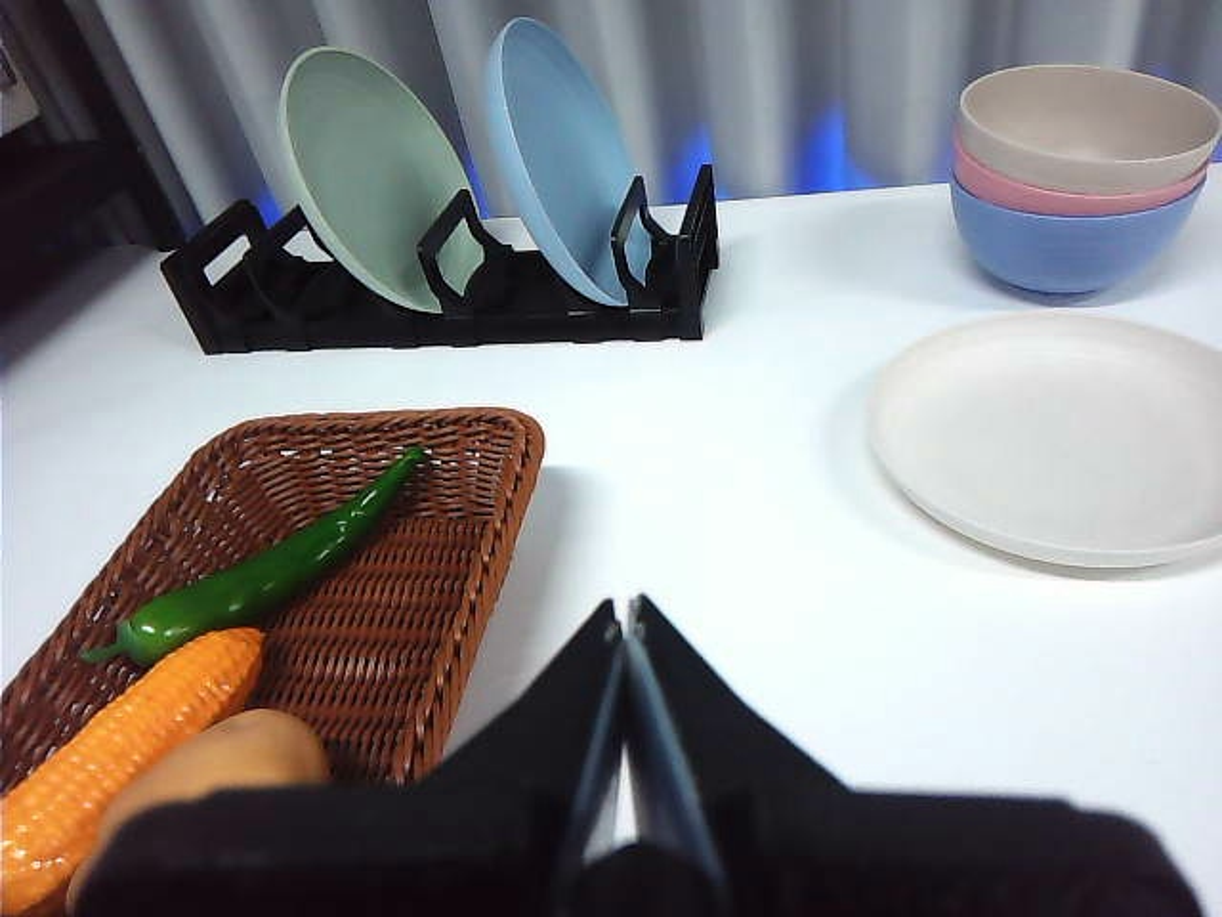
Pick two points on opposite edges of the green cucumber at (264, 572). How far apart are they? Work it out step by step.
Actual size: about 3.0 cm
Edge pixels: (253, 554), (283, 604)
Size in the image = sqrt((283 - 253)^2 + (604 - 554)^2) = 58 px
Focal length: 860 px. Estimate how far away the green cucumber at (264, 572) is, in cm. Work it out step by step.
Depth = focal length * actual size / size in the image = 860 * 3.0 / 58 = 44.5 cm
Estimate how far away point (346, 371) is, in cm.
64.7
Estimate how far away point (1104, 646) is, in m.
0.369
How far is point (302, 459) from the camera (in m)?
0.479
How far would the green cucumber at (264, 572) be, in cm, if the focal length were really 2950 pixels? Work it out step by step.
Depth = focal length * actual size / size in the image = 2950 * 3.0 / 58 = 152.6 cm
